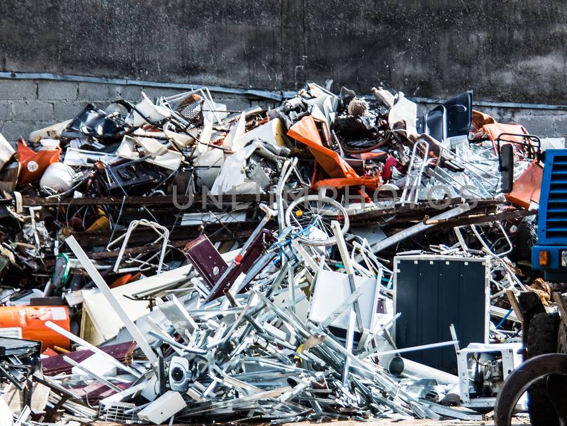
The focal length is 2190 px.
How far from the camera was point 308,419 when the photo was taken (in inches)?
666

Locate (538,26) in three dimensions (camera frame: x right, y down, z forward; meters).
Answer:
(3.37, -2.46, 28.81)

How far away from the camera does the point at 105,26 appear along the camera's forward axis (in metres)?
29.3

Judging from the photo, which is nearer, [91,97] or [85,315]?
[85,315]

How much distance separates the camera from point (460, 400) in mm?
17569

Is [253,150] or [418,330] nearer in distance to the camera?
[418,330]

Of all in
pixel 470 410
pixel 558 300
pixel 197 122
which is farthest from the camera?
pixel 197 122

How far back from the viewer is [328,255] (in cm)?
2153

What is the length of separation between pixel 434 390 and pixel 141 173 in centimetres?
732

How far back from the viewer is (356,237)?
2285cm

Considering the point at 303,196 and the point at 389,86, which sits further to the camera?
the point at 389,86

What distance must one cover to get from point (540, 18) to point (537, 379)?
58.3 feet

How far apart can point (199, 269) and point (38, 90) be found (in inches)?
333

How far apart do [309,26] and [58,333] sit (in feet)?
32.2

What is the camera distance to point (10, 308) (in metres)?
21.2

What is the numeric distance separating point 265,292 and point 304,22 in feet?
33.4

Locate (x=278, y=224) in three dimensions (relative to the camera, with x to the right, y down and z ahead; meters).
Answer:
(-0.05, 0.12, 22.69)

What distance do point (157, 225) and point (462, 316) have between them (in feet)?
16.9

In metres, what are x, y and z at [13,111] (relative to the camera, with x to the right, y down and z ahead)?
(-3.59, -1.34, 29.17)

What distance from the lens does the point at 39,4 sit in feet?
96.1

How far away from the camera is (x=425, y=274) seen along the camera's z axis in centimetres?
1964

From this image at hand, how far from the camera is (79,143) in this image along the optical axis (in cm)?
2635

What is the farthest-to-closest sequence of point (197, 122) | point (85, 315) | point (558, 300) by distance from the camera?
point (197, 122) → point (85, 315) → point (558, 300)
